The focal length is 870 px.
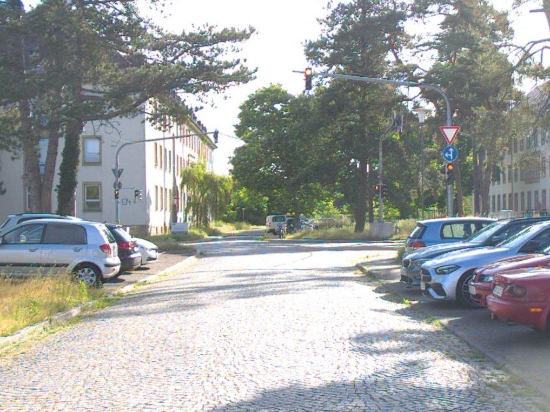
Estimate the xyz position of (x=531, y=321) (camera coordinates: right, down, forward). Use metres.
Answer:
(3.14, 1.34, 10.51)

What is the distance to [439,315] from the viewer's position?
13890 mm

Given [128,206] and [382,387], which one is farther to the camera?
[128,206]

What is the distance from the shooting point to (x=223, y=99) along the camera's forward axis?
41.7 metres

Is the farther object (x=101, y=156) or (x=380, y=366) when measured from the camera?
(x=101, y=156)

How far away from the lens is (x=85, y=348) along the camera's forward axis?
10.7 m

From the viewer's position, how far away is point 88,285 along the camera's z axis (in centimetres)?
1718

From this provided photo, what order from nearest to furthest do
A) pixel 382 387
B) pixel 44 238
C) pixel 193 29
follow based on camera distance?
pixel 382 387
pixel 44 238
pixel 193 29

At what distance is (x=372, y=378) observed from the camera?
329 inches

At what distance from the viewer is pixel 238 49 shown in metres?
42.7

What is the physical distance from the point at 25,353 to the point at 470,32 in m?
57.0

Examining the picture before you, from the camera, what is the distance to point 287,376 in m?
8.33

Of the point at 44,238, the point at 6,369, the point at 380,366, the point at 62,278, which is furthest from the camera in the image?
the point at 44,238

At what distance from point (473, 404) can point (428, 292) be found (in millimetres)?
8587

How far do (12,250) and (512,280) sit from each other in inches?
487

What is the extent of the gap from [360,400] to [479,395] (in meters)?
1.13

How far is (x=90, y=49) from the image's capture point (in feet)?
136

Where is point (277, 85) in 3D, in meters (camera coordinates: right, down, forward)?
(0.20, -10.28, 78.17)

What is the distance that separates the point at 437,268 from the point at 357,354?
5772mm

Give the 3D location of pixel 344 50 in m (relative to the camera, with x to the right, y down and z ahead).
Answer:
(4.92, -10.42, 61.27)

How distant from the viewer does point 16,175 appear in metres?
68.9

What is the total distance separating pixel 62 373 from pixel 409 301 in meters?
8.82

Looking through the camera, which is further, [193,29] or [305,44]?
[305,44]
